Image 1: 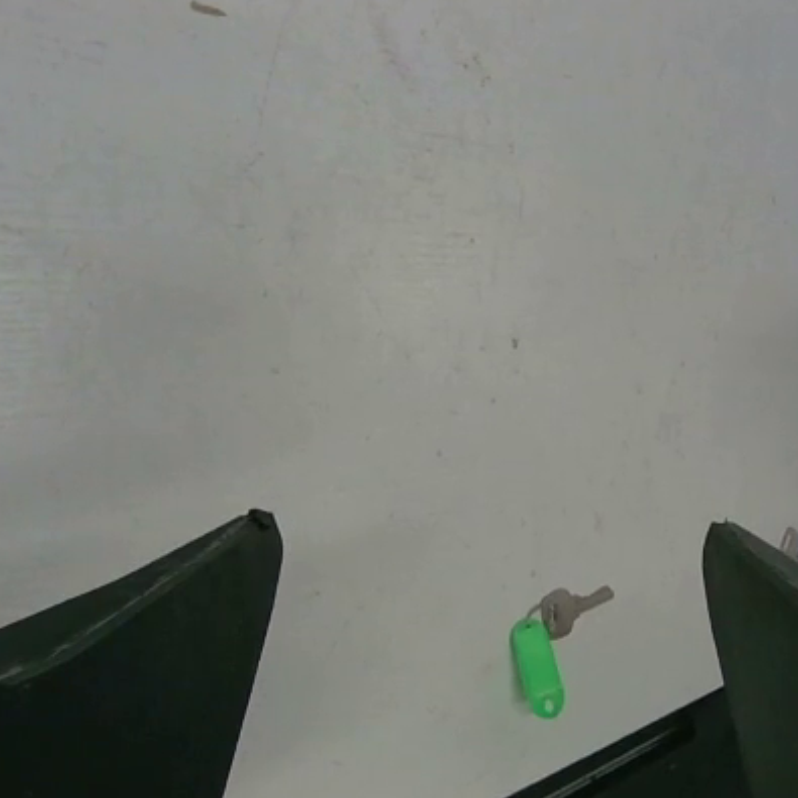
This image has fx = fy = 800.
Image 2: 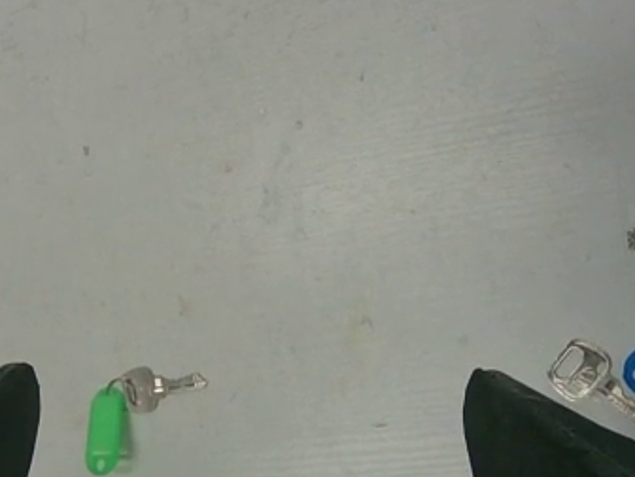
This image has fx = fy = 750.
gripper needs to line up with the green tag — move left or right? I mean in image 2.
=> Left.
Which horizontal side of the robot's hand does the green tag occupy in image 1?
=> Right.
